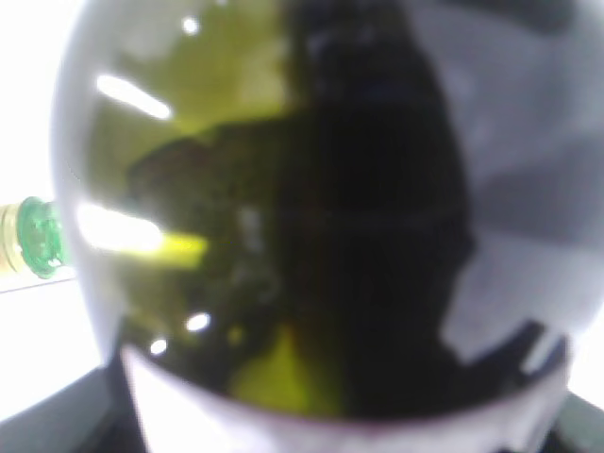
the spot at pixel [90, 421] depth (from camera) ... 2.7in
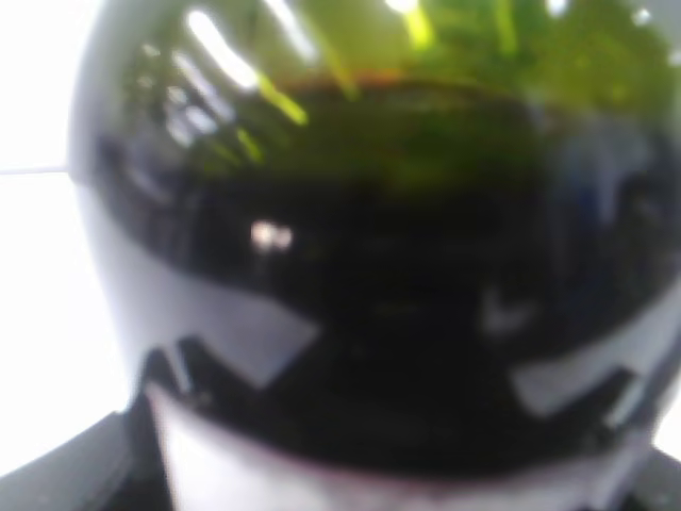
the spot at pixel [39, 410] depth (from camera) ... 6.5in
